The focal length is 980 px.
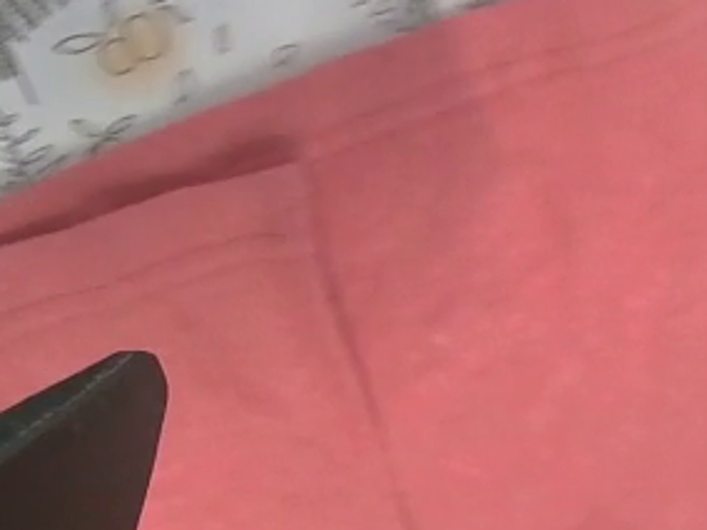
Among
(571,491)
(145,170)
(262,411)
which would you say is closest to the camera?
(145,170)

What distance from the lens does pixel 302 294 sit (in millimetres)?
220

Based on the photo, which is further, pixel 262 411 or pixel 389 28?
pixel 262 411

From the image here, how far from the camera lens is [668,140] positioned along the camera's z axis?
0.751ft

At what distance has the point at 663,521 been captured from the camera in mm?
269

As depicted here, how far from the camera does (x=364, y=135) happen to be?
0.211m

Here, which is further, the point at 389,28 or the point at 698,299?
the point at 698,299

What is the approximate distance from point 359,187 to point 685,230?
8.5cm

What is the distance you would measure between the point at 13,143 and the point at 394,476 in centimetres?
11.7

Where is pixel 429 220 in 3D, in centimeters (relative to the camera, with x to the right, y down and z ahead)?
(1.8, -1.0, 22.1)

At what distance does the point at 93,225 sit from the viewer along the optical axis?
0.204 m

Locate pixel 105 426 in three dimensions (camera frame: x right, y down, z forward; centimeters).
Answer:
(-3.2, 2.1, 13.2)

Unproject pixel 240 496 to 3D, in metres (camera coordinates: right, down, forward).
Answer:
(-0.026, 0.055, 0.234)

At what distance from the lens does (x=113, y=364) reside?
142 millimetres

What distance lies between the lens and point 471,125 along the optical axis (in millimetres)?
216

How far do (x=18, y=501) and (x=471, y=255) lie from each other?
0.138 metres

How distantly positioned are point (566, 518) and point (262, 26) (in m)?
0.152

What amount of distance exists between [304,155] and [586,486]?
0.395 ft

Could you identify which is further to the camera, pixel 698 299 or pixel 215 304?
pixel 698 299

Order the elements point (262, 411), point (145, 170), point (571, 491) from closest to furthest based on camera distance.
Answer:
point (145, 170), point (262, 411), point (571, 491)

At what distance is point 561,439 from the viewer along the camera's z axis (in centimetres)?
25.1

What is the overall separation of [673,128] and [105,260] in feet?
0.436

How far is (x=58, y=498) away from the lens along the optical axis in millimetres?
116
